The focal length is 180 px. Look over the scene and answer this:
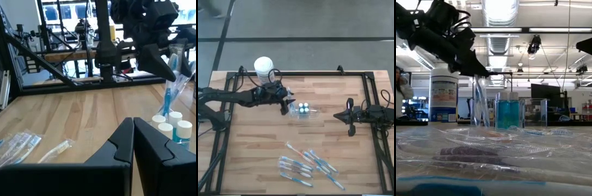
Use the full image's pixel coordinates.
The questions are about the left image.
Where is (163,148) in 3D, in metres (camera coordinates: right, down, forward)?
(0.025, 0.019, 0.065)

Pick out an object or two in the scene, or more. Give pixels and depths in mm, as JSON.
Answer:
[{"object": "wrapped toothbrush", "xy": [170, 84], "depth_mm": 313}]

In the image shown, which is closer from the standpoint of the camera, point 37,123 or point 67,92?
point 37,123

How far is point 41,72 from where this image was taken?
1917 mm

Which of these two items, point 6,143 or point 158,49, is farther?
point 6,143

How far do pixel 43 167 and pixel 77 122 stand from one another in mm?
459

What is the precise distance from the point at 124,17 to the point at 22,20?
12.280ft

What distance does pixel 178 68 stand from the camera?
0.314 m

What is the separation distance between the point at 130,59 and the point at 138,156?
279 millimetres

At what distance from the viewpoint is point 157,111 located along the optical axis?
495 millimetres

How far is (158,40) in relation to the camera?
33.8 centimetres

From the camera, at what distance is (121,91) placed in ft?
2.183

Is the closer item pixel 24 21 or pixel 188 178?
pixel 188 178

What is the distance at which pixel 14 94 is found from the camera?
2.371 feet

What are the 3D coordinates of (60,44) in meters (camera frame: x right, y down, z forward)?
(-0.422, -0.611, 2.074)

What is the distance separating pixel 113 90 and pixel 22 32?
145.9cm

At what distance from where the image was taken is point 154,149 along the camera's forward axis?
0.065 m

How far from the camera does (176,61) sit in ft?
1.024
